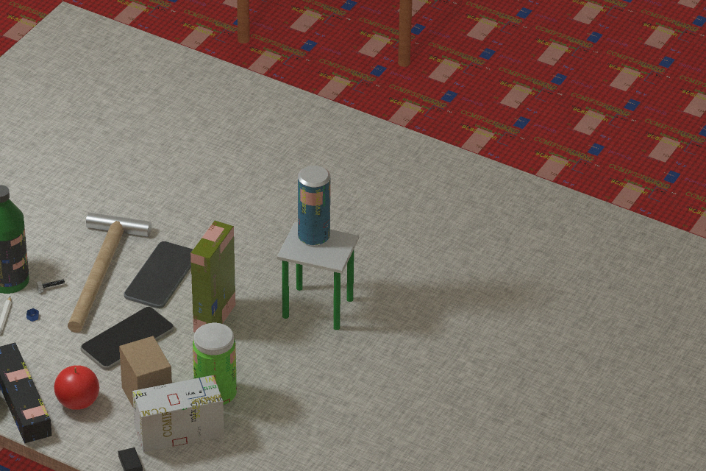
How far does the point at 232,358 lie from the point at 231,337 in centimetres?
3.5

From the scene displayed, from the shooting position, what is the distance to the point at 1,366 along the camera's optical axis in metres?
4.318

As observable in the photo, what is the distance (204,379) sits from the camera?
4.242 metres

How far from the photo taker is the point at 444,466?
13.825 feet

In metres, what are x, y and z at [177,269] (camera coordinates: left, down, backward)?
(0.297, 0.058, -4.543)

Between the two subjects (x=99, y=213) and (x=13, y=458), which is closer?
(x=99, y=213)

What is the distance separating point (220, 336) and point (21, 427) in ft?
1.131

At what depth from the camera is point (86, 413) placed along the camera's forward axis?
4294 millimetres

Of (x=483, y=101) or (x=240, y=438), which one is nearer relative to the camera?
(x=240, y=438)

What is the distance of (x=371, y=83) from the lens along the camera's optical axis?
240.23 inches

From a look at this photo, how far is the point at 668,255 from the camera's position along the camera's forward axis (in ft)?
15.085

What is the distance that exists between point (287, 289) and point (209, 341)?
0.778 ft

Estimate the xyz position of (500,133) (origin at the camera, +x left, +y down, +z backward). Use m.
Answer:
(-0.329, -0.227, -5.971)

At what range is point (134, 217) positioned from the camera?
4657 mm

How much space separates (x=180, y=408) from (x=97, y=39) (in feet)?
3.556

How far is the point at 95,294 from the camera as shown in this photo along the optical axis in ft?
14.704
